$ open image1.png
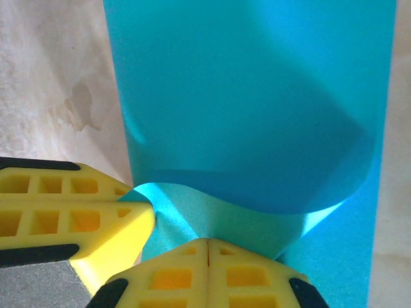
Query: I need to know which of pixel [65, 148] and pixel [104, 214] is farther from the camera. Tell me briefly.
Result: Looks like pixel [65, 148].
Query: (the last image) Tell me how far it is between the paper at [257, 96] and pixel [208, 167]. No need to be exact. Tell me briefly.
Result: roughly 0.03 m
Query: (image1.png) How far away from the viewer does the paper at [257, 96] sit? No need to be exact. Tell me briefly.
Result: About 0.07 m from the camera.
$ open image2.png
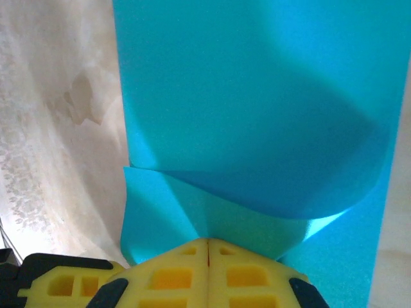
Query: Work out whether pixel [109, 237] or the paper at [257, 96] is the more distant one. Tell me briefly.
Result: The farther one is pixel [109, 237].
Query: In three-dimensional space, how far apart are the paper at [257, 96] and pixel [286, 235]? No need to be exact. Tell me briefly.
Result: That's roughly 0.04 m.
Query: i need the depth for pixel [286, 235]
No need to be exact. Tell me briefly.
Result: Approximately 0.07 m.
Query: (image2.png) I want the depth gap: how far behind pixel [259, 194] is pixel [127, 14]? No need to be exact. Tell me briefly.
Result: 0.02 m farther.
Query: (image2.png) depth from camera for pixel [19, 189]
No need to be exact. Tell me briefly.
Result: 0.32 m.
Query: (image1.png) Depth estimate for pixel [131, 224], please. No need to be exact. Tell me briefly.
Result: It's about 0.09 m away.
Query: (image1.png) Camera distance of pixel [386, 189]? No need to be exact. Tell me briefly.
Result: Looks like 0.05 m.
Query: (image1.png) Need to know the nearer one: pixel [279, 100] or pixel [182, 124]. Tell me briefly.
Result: It looks like pixel [279, 100] is nearer.
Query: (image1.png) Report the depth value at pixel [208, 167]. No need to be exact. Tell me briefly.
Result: 0.09 m or so.
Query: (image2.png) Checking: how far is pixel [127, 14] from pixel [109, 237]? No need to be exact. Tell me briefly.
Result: 0.13 m
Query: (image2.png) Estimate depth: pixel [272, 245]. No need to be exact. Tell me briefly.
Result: That's 0.07 m.
